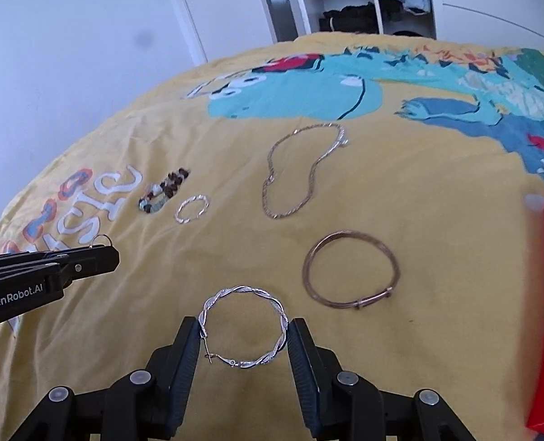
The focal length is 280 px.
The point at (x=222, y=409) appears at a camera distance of 12.8 cm.
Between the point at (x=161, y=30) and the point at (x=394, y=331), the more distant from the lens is the point at (x=161, y=30).
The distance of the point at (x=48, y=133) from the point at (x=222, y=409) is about 163.4 cm.
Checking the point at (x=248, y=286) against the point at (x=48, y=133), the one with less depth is the point at (x=248, y=286).
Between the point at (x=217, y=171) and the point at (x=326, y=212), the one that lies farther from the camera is the point at (x=217, y=171).
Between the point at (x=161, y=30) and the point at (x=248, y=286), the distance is 232.3 cm.
